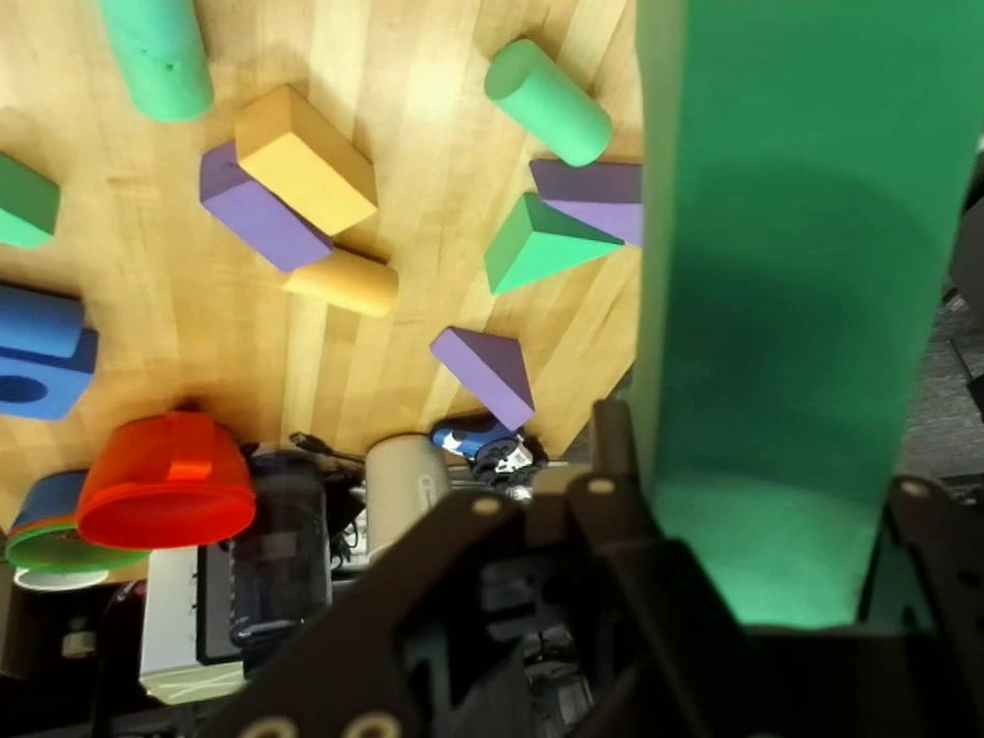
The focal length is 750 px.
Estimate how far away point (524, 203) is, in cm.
51.5
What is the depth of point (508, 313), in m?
0.645
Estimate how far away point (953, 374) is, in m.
3.564
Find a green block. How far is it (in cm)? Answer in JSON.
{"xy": [544, 242], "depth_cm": 51.1}
